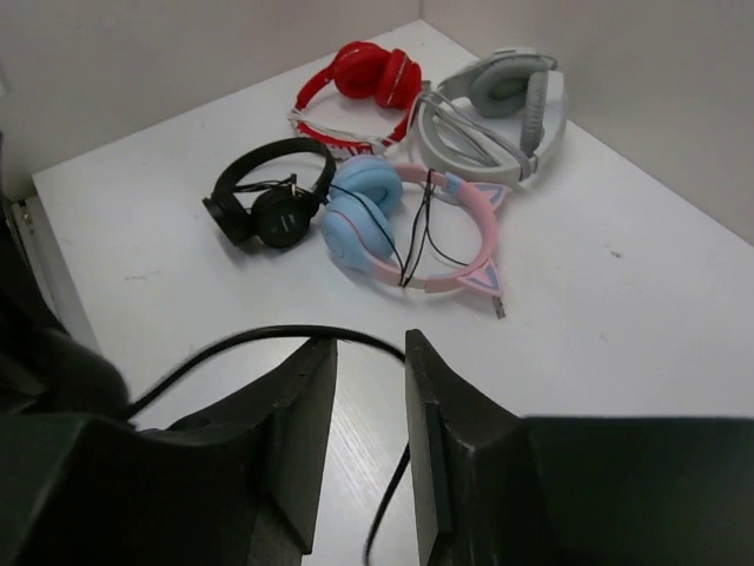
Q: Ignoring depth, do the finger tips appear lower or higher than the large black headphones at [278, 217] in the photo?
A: lower
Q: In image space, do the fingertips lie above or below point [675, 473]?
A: above
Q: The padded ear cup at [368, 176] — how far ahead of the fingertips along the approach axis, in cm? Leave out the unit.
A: 34.8
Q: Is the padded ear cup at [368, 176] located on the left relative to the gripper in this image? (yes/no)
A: yes
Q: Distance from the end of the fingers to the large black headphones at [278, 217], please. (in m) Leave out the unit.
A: 0.408
